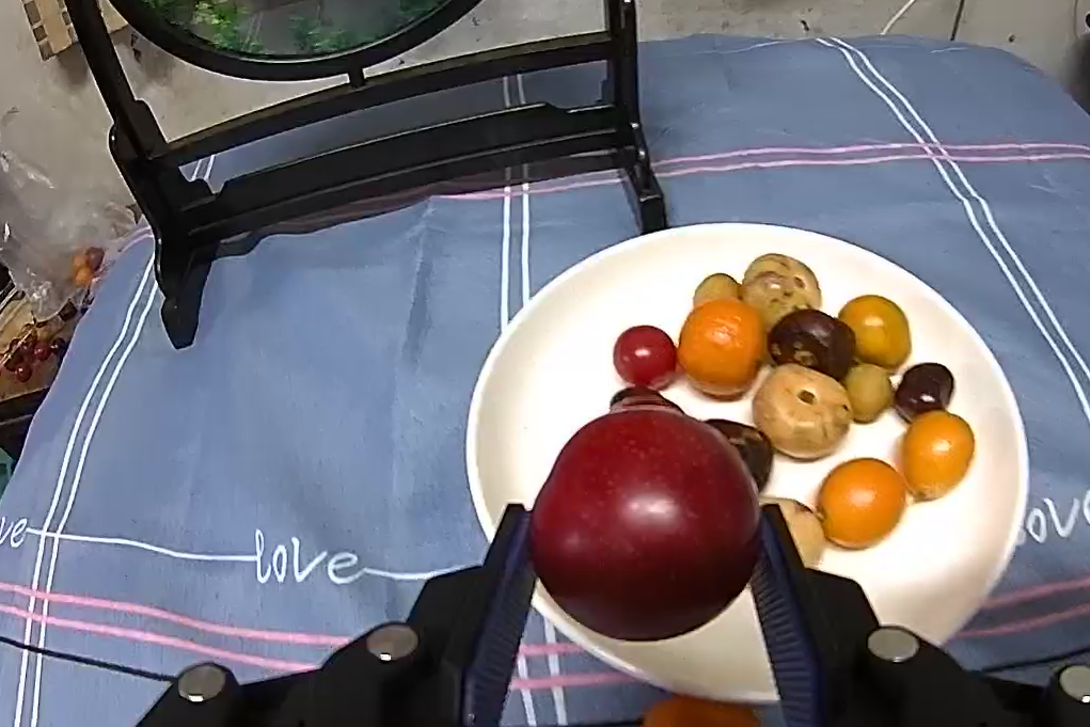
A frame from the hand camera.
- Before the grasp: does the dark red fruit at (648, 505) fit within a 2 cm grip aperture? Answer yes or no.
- no
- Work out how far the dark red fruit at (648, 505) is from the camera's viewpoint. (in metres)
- 0.099 m
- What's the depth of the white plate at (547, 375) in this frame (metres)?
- 0.322 m
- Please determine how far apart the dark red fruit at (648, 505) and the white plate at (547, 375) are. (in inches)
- 9.0 in
